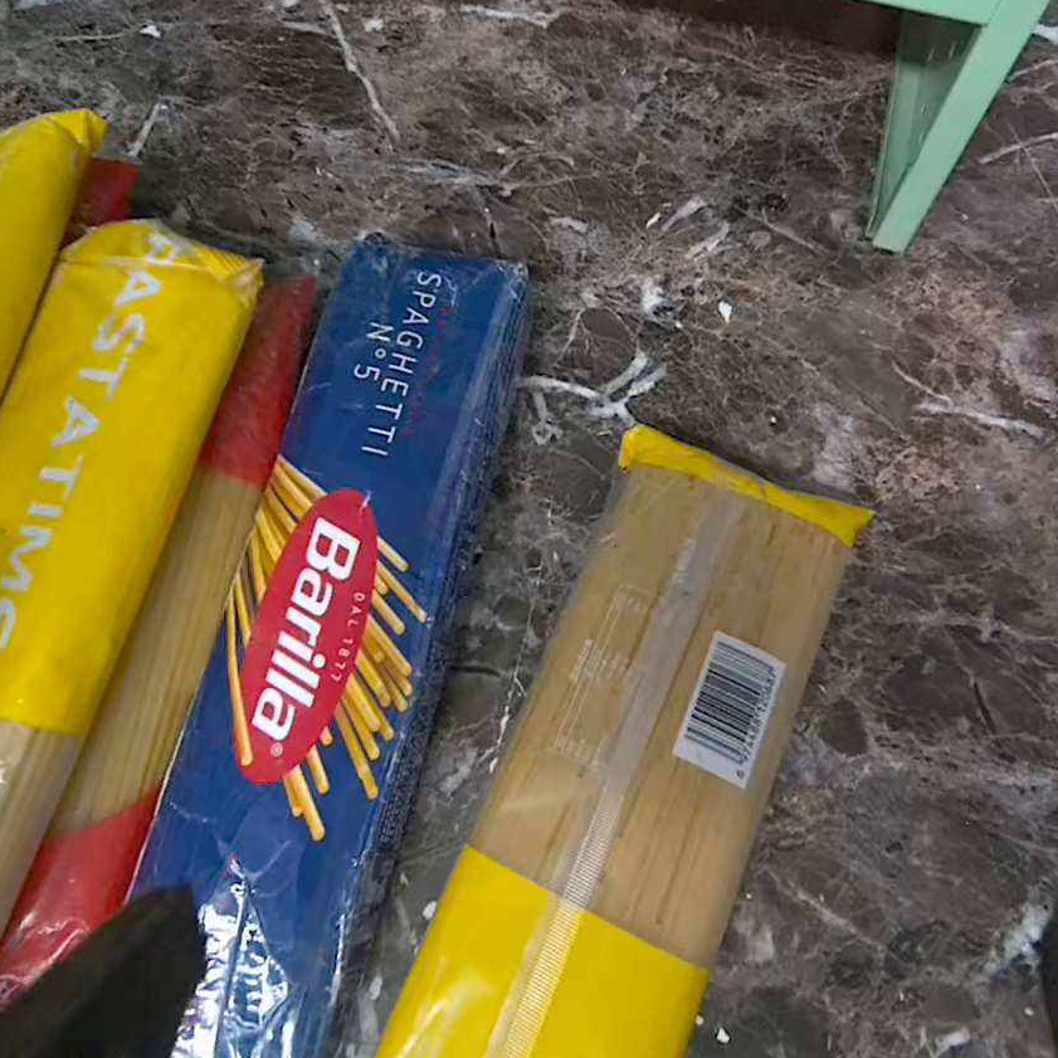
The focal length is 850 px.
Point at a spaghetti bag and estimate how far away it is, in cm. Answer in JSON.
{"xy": [531, 1052], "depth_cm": 22.9}
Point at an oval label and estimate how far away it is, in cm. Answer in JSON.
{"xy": [321, 591], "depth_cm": 25.8}
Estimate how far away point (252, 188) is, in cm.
35.9
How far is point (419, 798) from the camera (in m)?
0.278
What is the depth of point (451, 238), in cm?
35.3
